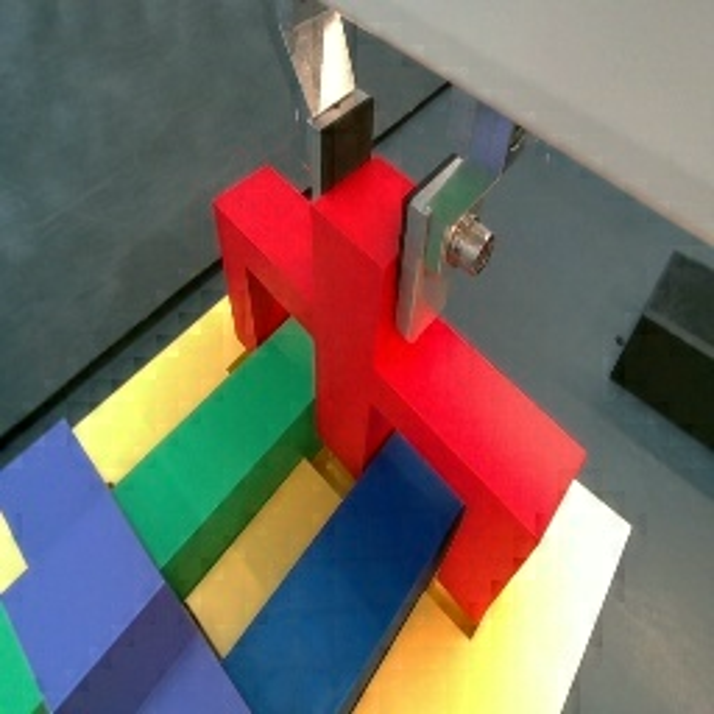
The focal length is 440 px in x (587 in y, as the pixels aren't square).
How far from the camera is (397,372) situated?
14.5cm

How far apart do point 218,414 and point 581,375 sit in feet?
0.821

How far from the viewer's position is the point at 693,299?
1.022 feet

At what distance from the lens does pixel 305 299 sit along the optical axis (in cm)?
16.1

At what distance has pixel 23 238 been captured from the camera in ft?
0.940

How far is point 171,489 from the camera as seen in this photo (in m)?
0.177

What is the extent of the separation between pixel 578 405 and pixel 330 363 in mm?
208

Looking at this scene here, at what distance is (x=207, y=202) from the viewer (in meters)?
0.355

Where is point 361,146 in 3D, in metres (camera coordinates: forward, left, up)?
(0.136, -0.004, 0.050)

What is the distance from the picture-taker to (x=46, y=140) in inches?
11.61

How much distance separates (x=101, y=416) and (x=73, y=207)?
142mm

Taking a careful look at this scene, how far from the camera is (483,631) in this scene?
0.175 meters

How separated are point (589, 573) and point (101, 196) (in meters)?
0.347

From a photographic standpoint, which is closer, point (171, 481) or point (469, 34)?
point (469, 34)

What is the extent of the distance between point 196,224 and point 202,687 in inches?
11.00

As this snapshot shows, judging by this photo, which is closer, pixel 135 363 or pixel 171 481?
pixel 171 481

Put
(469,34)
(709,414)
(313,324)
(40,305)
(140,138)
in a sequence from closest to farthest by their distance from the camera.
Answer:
(469,34)
(313,324)
(709,414)
(40,305)
(140,138)

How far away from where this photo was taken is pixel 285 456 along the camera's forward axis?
0.659 ft

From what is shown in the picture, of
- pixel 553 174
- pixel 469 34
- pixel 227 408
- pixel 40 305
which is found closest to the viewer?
pixel 469 34

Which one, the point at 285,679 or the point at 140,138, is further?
the point at 140,138

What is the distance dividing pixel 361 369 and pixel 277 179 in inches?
3.21

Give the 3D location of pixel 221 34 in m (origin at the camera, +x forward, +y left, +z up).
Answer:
(0.363, 0.107, 0.205)

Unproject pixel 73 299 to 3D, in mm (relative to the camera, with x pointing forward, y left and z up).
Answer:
(302, 192, 32)
